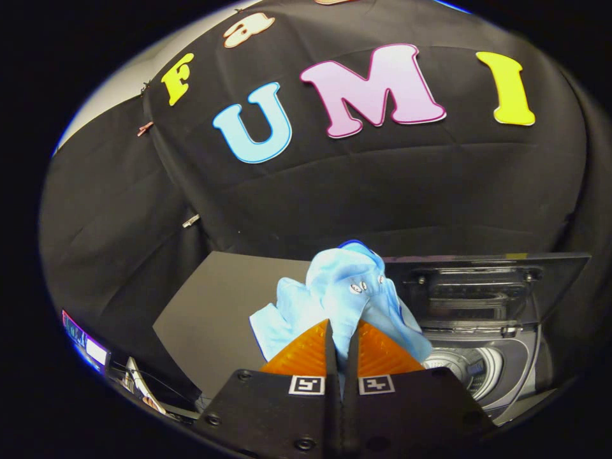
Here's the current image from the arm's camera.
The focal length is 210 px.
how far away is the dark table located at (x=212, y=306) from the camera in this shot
35.5 centimeters

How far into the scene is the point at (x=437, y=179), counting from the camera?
55.3 centimeters

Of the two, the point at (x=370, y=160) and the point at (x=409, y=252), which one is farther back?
The point at (x=409, y=252)

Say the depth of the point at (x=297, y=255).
112.2 centimeters

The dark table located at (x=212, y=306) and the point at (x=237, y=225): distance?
80.5 centimeters

